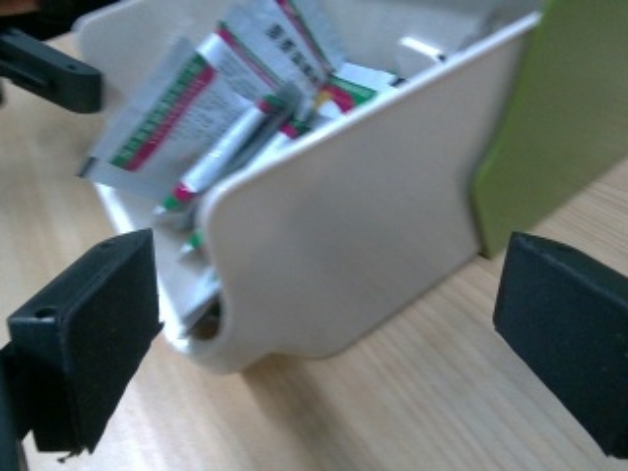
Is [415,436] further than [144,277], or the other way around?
[415,436]

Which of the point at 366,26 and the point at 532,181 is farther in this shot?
the point at 366,26

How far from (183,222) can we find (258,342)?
69 mm

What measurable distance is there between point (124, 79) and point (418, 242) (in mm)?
146

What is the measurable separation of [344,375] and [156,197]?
11.7cm

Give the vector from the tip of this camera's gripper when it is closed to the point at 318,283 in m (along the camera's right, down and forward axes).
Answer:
(0.001, 0.009, 0.023)

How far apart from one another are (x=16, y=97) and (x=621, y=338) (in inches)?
18.61

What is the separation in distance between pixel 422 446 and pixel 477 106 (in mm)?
117

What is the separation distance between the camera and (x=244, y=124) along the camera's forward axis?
6.64 inches

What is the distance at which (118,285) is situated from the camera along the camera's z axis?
0.239 ft

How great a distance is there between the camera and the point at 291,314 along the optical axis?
0.454 feet

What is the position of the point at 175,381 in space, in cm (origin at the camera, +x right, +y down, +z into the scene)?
(-6.0, 6.3, 18.0)

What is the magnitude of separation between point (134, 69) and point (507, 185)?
0.539ft

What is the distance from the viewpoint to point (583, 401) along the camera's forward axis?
75mm

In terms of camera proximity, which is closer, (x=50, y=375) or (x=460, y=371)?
(x=50, y=375)

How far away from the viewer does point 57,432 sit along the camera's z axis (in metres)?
0.062

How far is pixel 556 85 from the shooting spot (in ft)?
0.455

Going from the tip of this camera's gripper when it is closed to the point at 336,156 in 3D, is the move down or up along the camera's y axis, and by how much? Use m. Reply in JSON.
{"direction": "up", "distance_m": 0.025}

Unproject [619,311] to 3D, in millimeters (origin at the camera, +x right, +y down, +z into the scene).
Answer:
(46, 12, 68)

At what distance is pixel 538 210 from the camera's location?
203 mm

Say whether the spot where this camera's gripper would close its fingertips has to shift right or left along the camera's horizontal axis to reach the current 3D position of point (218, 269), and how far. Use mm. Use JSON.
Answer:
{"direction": "left", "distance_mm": 24}

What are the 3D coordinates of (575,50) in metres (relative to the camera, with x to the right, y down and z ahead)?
(0.078, -0.056, 0.133)

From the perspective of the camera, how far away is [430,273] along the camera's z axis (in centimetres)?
18.4

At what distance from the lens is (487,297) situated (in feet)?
0.638

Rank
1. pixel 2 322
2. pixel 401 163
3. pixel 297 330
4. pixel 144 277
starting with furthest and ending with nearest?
1. pixel 2 322
2. pixel 297 330
3. pixel 401 163
4. pixel 144 277

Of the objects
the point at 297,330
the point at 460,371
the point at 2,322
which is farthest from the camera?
the point at 2,322

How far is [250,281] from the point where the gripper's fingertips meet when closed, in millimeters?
19
